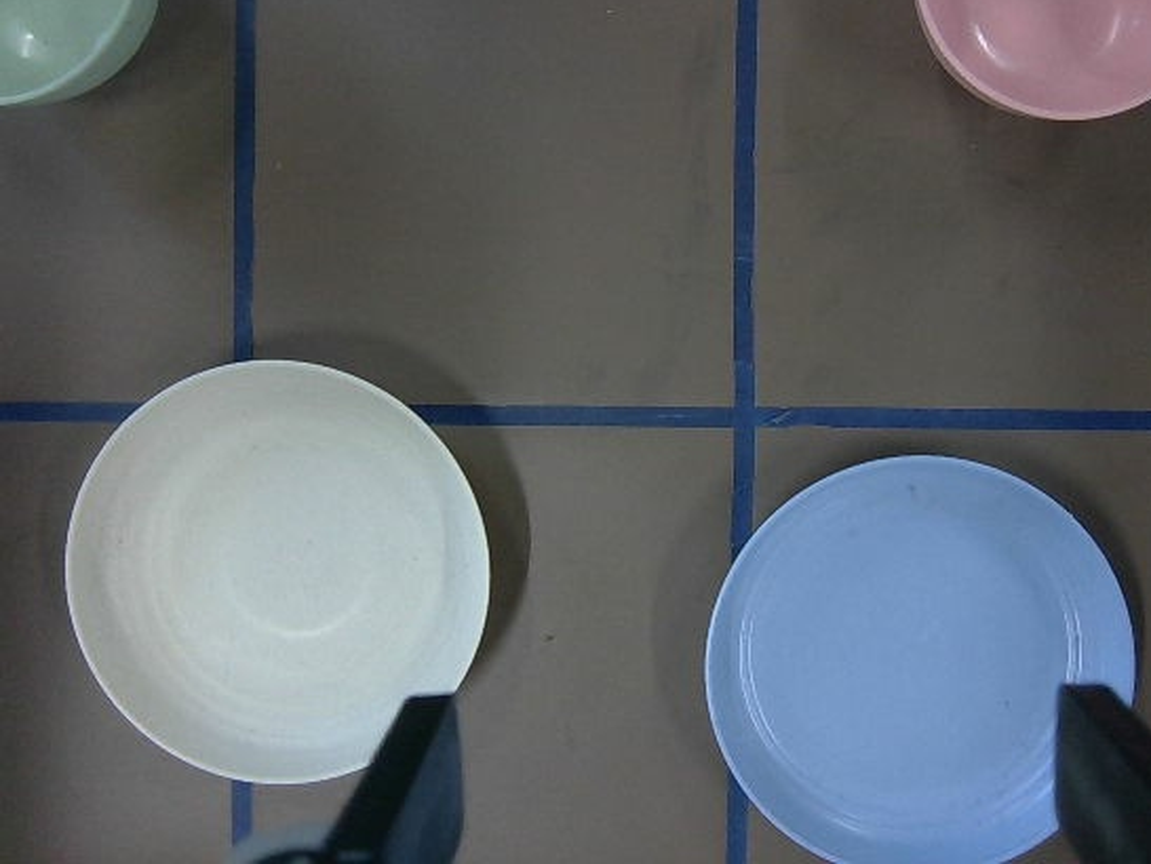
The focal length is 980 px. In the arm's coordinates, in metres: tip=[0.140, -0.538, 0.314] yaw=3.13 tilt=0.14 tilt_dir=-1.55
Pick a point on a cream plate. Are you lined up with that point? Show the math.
Cream plate: at (277, 570)
Going straight down, the gripper lands at: (715, 503)
Gap right in the picture ≈ -0.214 m
Gap up in the picture ≈ -0.026 m
Picture right, in the arm's axes = (cos(yaw), sin(yaw)) = (cos(3.13), sin(3.13)) = (-1.000, 0.012)
Picture up, in the arm's axes = (-sin(yaw), cos(yaw)) = (-0.012, -1.000)
Move = gap right · picture right + gap up · picture up = -0.214 · (-1.000, 0.012) + (-0.026) · (-0.012, -1.000) = (0.214, 0.023) m
Goal = tip + move = (0.140, -0.538) + (0.214, 0.023) = (0.354, -0.515) m
Distance to move = √(0.214² + 0.023²) = 0.215 m
Lined up (within 0.02 m)? 0.215 ≥ 0.02, so no
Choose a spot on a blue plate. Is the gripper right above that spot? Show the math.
Blue plate: at (918, 656)
Going straight down, the gripper lands at: (715, 503)
Gap right in the picture ≈ 0.098 m
Gap up in the picture ≈ -0.077 m
Picture right, in the arm's axes = (cos(yaw), sin(yaw)) = (cos(3.13), sin(3.13)) = (-1.000, 0.012)
Picture up, in the arm's axes = (-sin(yaw), cos(yaw)) = (-0.012, -1.000)
Move = gap right · picture right + gap up · picture up = 0.098 · (-1.000, 0.012) + (-0.077) · (-0.012, -1.000) = (-0.097, 0.078) m
Goal = tip + move = (0.140, -0.538) + (-0.097, 0.078) = (0.043, -0.460) m
Distance to move = √((-0.097)² + 0.078²) = 0.124 m
Lined up (within 0.02 m)? 0.124 ≥ 0.02, so no
